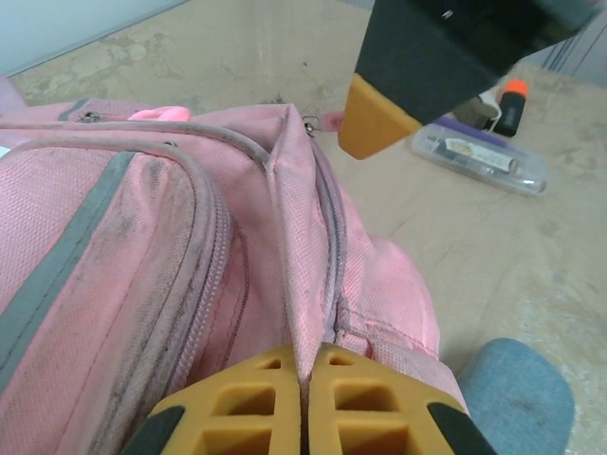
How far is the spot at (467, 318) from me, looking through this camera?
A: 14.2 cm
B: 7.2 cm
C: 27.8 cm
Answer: C
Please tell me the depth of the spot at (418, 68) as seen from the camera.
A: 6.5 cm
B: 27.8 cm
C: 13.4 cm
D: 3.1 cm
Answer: C
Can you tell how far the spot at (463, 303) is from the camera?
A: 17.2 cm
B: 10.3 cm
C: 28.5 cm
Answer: C
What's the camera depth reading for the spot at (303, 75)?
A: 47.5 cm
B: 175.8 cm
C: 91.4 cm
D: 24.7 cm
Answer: A
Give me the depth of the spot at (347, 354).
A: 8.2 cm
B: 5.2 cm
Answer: A
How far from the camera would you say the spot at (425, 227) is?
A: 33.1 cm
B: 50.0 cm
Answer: A
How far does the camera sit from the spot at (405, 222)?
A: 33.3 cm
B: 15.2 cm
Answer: A
